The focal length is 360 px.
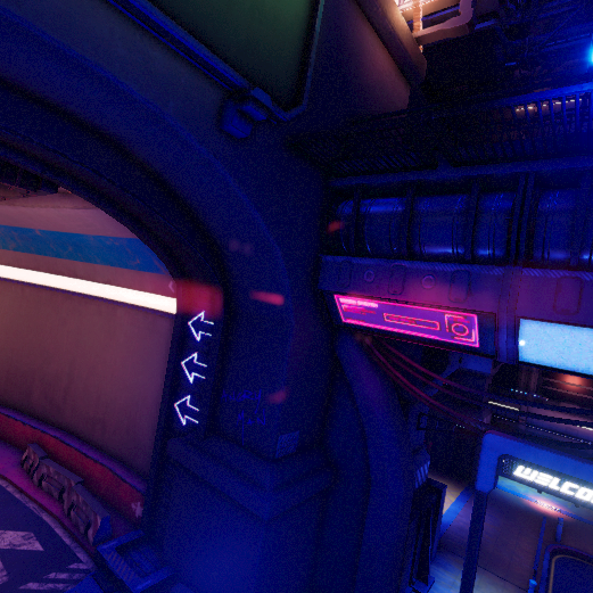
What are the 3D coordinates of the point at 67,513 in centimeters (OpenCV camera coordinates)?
(-821, 785, 1342)

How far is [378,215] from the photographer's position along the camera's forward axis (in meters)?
9.56

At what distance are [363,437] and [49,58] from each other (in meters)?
11.1

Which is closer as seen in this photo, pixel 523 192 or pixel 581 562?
pixel 523 192

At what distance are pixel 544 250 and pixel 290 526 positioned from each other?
9.58 meters

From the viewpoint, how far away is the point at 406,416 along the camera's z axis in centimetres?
1222

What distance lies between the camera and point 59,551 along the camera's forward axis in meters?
11.9

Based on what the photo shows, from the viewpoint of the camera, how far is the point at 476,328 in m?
8.09

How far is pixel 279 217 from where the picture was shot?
9.03 metres

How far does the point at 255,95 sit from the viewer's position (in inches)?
271

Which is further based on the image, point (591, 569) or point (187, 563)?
point (591, 569)

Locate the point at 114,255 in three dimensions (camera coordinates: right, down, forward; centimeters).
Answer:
(-738, -166, 1519)

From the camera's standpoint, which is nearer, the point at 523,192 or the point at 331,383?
the point at 523,192

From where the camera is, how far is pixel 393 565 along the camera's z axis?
396 inches

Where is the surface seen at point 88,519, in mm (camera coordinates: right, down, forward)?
(-7081, 7639, 12696)

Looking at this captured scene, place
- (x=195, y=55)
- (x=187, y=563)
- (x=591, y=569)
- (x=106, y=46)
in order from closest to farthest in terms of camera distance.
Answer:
(x=106, y=46), (x=195, y=55), (x=187, y=563), (x=591, y=569)

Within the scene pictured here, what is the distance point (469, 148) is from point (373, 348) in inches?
220

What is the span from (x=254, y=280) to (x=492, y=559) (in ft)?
48.3

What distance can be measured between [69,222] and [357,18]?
1232 cm

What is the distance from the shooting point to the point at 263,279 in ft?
33.4

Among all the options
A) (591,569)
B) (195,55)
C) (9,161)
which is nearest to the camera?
(195,55)

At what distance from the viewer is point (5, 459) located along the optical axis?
54.5 feet

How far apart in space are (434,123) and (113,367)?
2427cm
